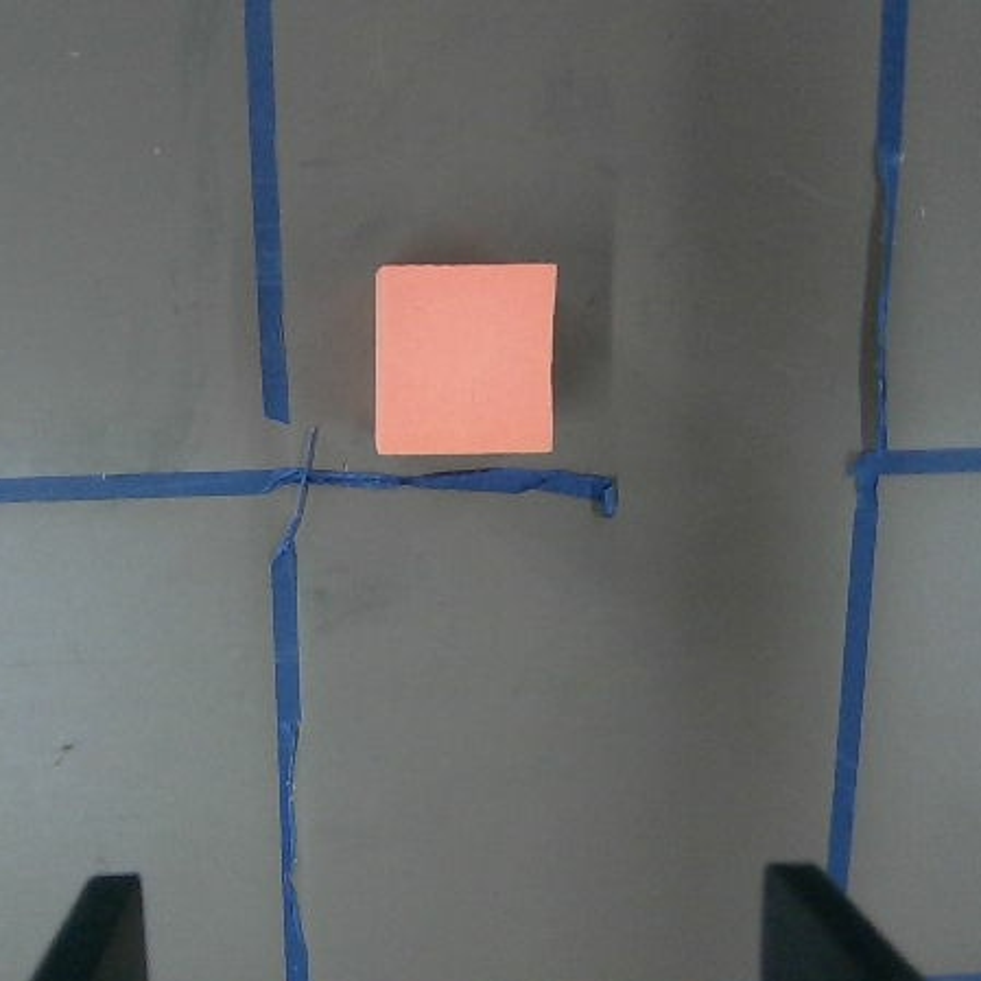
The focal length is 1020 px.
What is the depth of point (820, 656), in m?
0.422
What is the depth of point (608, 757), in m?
0.428
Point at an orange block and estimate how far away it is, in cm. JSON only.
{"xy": [462, 328], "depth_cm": 33.2}
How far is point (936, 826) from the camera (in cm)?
43.9
